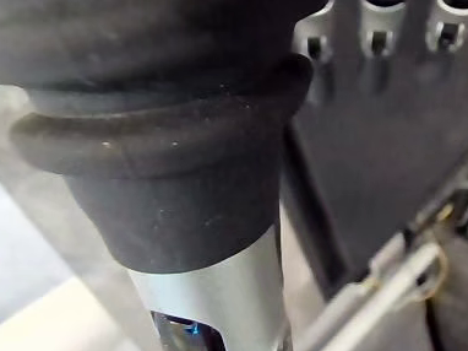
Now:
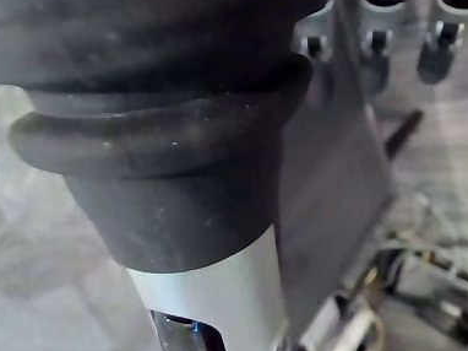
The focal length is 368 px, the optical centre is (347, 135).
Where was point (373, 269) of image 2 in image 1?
[448, 205]
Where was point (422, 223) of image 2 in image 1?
out of view
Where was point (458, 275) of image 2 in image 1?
out of view
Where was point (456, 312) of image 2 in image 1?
out of view
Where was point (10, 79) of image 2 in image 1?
on the gripper
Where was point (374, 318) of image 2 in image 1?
[439, 253]
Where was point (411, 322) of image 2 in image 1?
out of view
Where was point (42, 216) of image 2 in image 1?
hidden
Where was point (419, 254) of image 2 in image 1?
out of view
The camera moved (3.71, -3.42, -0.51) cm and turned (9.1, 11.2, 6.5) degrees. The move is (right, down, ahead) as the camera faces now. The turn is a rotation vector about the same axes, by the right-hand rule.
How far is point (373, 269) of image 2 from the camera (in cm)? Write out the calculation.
Same point in image 1: (448, 205)
Lens distortion: small
Corrected for the turn = (448, 205) rotated by (-9.1, -11.2, -6.5) degrees = (387, 256)
Disparity in x = 387 - 373 = 14 px
Pixels from centre = 387 - 347 = 40 px
Depth = (focal length × move right - pixels from centre × move ahead) / disparity = (368 × 3.71 - 40 × (-0.51)) / 14 = (1365.28 - (-20.4)) / 14 = 1385.68 / 14 = 99.0 cm
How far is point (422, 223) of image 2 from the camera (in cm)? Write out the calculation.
Same point in image 1: out of view, so can't triangulate
Depth by eye ≈ 93.0 cm
